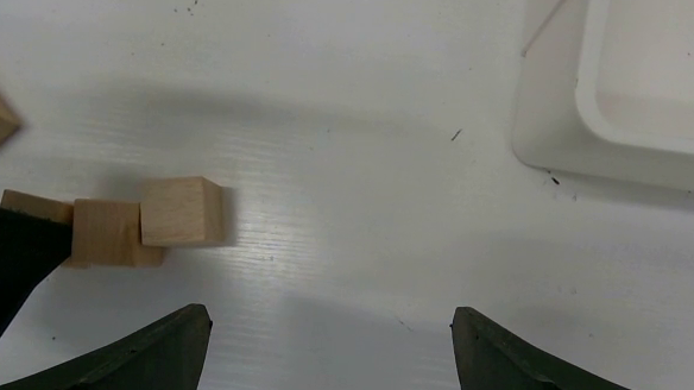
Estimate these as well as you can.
The gripper must shift which way to line up with the brown block @ <182, 209>, left or right?
left
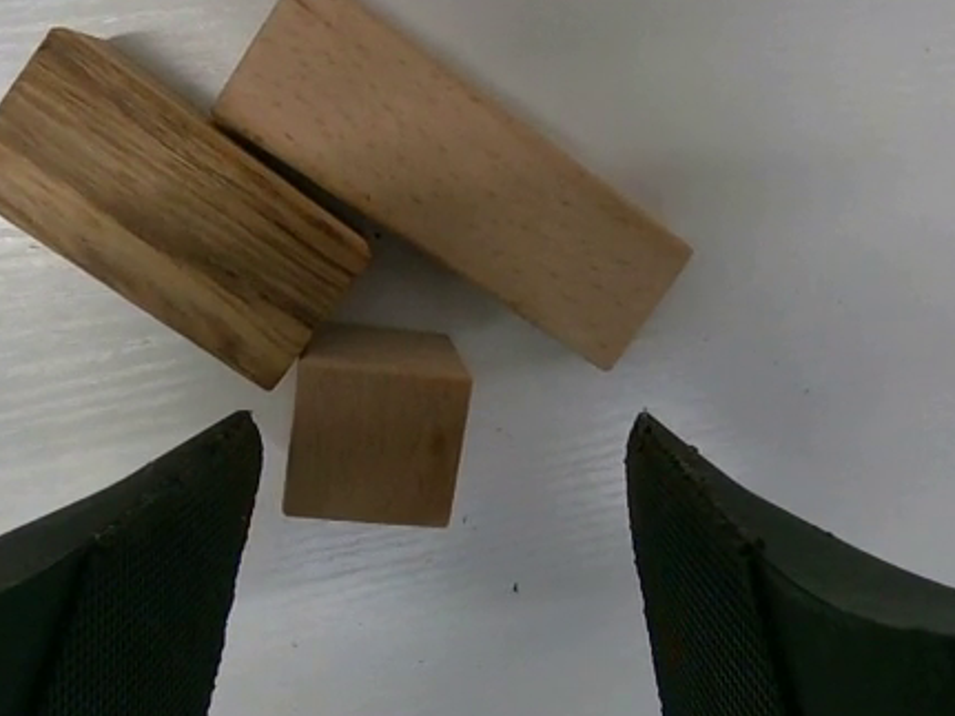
The gripper must shift which way to line up with the long tan block @ <331, 89>, left or right?
left
